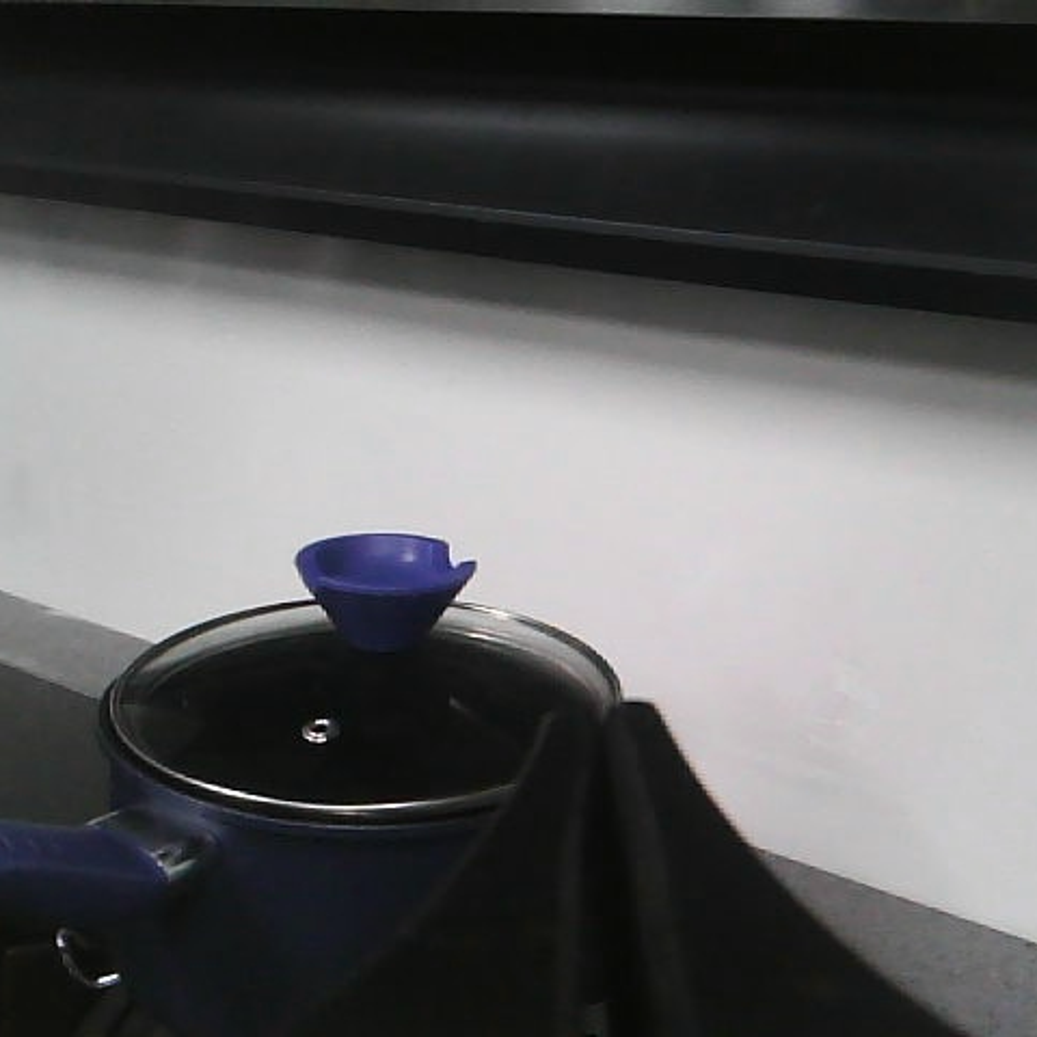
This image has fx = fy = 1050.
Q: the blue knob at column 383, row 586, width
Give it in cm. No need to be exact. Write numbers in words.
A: Five centimetres.
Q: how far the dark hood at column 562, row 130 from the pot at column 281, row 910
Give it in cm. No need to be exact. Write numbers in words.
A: Forty-two centimetres.
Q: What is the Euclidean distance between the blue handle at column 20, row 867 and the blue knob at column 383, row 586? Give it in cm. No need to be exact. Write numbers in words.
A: Fifteen centimetres.
